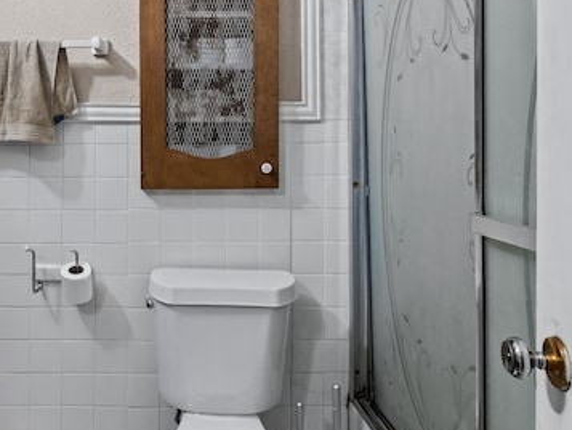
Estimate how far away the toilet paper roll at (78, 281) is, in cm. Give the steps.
Endpoints: (73, 263), (73, 306)
Real size ≈ 12.1 cm
Size in the image = 306 - 263 = 43 px
Focal length ≈ 590 px
Depth = focal length × real size / size in the image = 590 × 12.1 / 43 = 166.0 cm
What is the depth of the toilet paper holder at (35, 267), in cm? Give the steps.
Endpoints: (30, 268), (84, 269)
Real size ≈ 16.0 cm
Size in the image = √((84 - 30)² + (269 - 268)²) = 54 px
Depth = focal length × real size / size in the image = 590 × 16.0 / 54 = 174.8 cm
